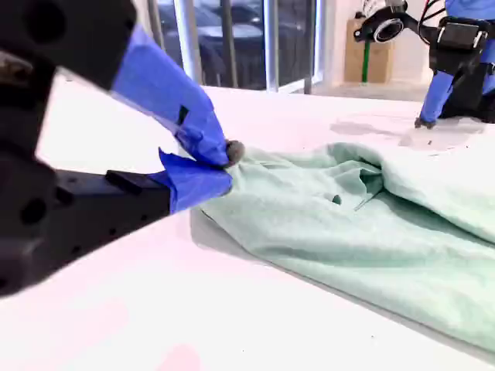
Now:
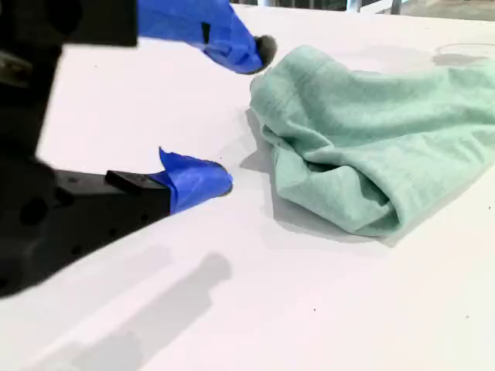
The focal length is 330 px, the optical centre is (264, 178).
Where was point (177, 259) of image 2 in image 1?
[107, 310]
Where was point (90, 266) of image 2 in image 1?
[9, 328]
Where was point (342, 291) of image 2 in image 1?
[270, 319]
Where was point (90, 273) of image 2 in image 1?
[9, 335]
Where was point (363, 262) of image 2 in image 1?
[288, 291]
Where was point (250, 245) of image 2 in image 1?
[183, 288]
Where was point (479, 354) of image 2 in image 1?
[384, 355]
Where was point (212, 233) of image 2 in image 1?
[144, 282]
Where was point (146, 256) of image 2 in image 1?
[73, 311]
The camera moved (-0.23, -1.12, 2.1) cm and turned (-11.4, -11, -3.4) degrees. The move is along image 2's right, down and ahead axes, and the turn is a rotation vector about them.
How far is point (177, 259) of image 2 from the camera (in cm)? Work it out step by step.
Match in image 1: (107, 310)
Lens distortion: too large to triangulate
Estimated depth ≈ 15.2 cm
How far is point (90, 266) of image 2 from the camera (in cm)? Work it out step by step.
Match in image 1: (9, 328)
Lens distortion: too large to triangulate
Estimated depth ≈ 15.2 cm
